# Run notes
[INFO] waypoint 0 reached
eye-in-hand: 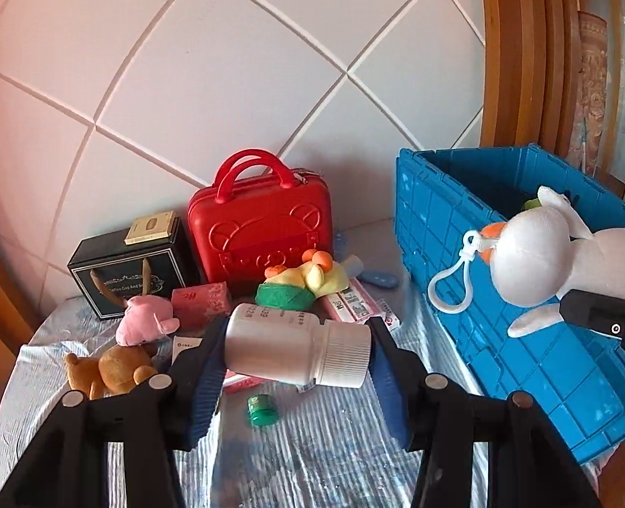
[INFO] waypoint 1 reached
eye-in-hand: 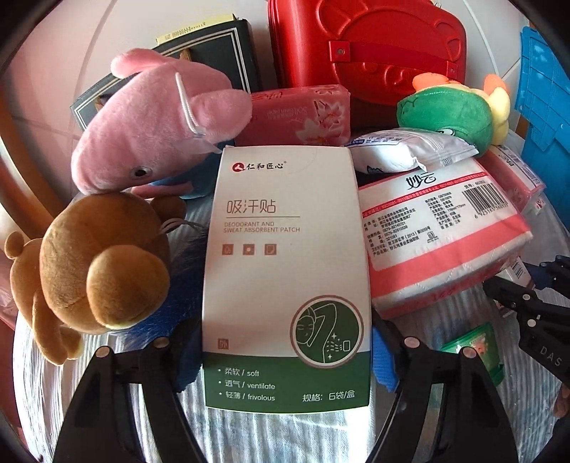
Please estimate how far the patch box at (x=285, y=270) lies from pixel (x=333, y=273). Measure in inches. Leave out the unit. 0.9
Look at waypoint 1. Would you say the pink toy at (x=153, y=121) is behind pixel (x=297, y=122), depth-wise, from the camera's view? Nope
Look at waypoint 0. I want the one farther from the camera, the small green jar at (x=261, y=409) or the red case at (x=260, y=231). red case
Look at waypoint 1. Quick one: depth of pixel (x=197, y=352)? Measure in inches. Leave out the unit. 3.2
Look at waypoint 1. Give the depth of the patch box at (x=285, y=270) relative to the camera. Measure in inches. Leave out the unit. 3.8
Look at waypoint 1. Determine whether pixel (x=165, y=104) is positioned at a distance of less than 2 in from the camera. Nope
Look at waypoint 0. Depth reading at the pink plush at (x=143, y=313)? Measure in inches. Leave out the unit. 17.7
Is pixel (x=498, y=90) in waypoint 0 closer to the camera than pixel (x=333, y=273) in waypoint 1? Nope
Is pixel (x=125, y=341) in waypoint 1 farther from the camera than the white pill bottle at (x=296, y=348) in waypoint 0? Yep
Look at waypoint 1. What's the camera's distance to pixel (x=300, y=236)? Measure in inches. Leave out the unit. 4.0
